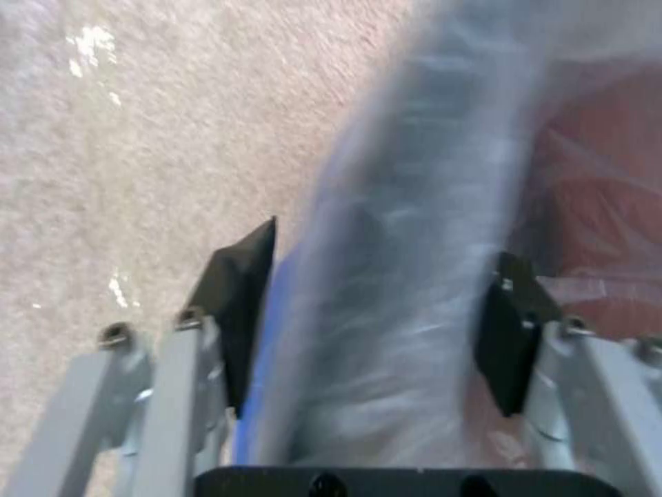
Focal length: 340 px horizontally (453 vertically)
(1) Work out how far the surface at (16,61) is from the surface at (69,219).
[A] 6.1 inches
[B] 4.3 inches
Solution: [B]
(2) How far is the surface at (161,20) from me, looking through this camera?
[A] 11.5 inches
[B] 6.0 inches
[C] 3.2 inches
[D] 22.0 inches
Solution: [A]
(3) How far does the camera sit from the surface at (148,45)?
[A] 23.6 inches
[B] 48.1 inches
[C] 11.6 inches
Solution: [C]
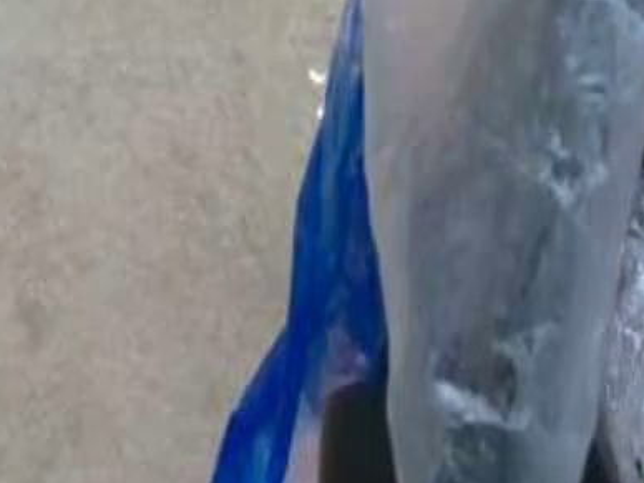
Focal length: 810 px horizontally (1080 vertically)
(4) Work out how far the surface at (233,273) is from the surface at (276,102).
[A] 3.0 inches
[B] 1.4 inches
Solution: [A]
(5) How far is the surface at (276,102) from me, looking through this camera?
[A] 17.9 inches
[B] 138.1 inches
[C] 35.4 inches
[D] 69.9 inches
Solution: [A]
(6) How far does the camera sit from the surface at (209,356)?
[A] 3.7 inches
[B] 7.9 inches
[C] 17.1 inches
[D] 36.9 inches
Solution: [C]
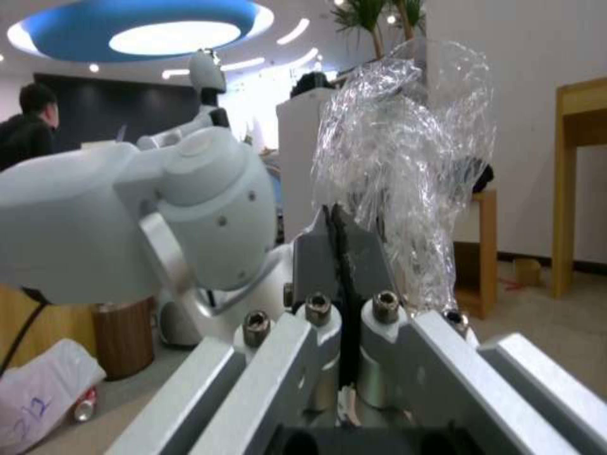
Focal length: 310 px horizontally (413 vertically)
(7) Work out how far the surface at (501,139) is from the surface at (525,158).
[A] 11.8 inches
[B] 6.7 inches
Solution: [B]
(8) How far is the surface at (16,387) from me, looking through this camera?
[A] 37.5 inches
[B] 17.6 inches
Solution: [A]
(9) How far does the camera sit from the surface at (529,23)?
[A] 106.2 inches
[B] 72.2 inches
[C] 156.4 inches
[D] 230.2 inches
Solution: [B]
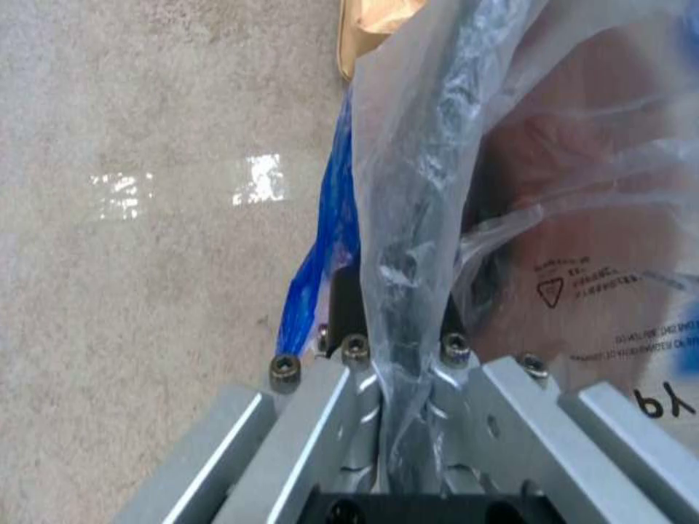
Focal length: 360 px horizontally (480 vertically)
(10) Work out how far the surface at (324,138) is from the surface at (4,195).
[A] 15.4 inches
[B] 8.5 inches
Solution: [A]
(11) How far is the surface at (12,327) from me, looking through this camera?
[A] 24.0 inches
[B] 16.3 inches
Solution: [B]
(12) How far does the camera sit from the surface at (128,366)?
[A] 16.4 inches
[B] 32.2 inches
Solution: [A]
